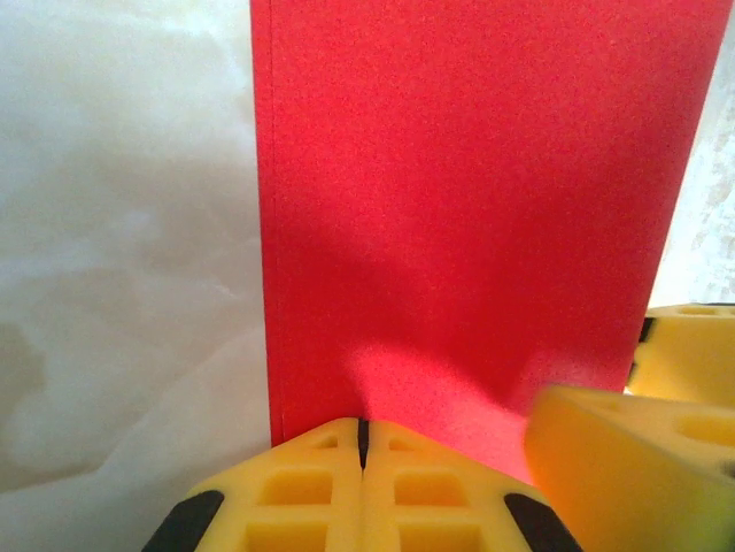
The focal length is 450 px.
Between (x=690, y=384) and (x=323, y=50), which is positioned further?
(x=690, y=384)

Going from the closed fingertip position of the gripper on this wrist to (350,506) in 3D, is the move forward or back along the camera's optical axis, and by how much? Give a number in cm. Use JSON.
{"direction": "back", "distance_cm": 3.3}

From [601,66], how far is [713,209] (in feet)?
0.57

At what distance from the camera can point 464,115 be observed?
82 millimetres

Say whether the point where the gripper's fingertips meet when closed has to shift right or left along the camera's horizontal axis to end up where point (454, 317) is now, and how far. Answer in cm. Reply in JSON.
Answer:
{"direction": "right", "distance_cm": 1.9}

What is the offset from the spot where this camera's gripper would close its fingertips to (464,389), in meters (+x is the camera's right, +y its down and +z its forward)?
(0.023, -0.009, 0.011)

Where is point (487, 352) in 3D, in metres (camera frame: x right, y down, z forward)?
(0.029, 0.017, 0.104)

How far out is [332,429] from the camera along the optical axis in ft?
0.28

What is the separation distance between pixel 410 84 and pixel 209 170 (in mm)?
36

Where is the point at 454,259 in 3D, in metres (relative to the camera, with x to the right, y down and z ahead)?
(0.019, -0.004, 0.091)

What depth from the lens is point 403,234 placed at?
0.08 metres

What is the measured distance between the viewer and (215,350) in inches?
2.76

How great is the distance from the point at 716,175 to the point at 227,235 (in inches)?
9.08

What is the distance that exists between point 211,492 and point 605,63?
107 mm

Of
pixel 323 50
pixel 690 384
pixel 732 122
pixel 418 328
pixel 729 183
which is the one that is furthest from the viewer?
pixel 729 183

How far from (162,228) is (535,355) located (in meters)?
0.09

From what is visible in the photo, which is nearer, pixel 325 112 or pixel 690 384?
pixel 325 112

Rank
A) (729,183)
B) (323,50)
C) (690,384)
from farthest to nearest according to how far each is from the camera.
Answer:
(729,183) → (690,384) → (323,50)

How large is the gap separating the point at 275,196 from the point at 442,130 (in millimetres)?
33

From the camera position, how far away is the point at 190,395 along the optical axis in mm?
69

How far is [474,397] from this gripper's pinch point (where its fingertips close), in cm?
3.0

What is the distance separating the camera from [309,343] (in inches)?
3.16

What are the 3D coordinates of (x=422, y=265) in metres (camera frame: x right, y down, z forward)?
(0.012, -0.003, 0.088)

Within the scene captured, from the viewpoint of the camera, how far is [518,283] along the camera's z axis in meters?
0.10

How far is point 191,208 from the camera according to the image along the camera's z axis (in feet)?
0.20

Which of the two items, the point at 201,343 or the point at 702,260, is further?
the point at 702,260

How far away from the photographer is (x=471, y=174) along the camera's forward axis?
8.7 centimetres
